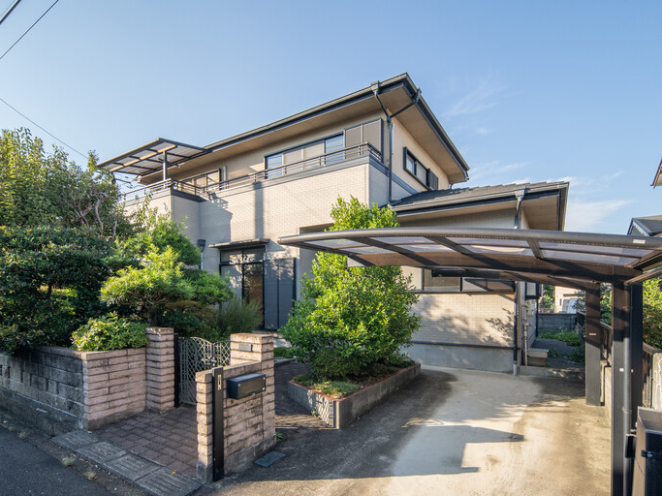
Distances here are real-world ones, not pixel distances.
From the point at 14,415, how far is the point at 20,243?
2.90m

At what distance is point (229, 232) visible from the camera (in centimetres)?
1259

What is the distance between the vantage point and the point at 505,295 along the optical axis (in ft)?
29.4

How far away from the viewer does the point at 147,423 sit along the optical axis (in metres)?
5.07

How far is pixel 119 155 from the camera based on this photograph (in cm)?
1420

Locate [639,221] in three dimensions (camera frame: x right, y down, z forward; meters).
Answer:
(9.86, -0.86, 11.67)

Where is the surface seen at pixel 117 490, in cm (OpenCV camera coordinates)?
(-216, 246, 367)

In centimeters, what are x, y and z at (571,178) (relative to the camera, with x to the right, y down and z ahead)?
(548, -158, 830)

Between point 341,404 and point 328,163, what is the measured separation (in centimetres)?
803

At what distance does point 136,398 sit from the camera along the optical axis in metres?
5.39

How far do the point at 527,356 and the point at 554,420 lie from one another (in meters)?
4.17

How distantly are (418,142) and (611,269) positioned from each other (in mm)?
10456

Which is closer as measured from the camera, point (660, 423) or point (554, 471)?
point (660, 423)

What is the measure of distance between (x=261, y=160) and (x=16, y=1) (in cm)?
835

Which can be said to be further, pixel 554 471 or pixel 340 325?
pixel 340 325

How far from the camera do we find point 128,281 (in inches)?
216

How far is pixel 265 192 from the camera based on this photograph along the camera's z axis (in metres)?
11.8

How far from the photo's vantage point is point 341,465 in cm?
422

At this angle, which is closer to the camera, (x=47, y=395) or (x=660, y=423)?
(x=660, y=423)

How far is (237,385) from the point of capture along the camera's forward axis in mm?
3932

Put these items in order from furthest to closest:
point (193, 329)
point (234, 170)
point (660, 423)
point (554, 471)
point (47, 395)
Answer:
point (234, 170) > point (193, 329) > point (47, 395) > point (554, 471) > point (660, 423)

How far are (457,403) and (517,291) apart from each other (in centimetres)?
358

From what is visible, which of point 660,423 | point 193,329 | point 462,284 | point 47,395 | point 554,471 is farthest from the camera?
point 462,284
